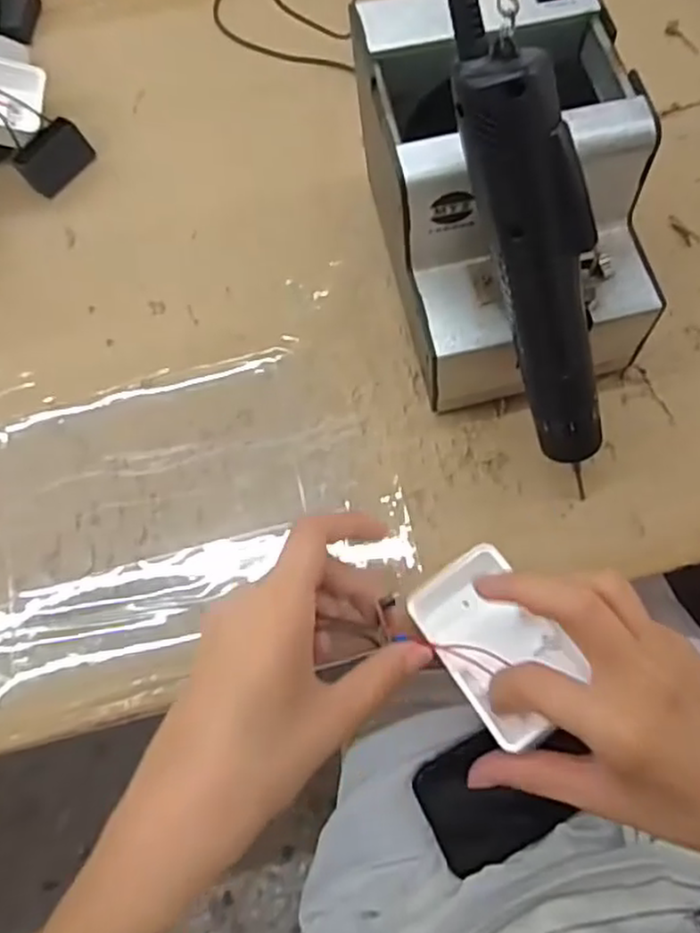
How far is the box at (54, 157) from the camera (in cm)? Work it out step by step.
Endpoints: (27, 183), (81, 132)
Actual span: about 5.2 cm
Span in the image = sqrt((81 - 27)^2 + (183 - 132)^2) = 74 px
Focal length: about 690 px
Depth = focal length * actual span / span in the image = 690 * 5.2 / 74 = 48.5 cm
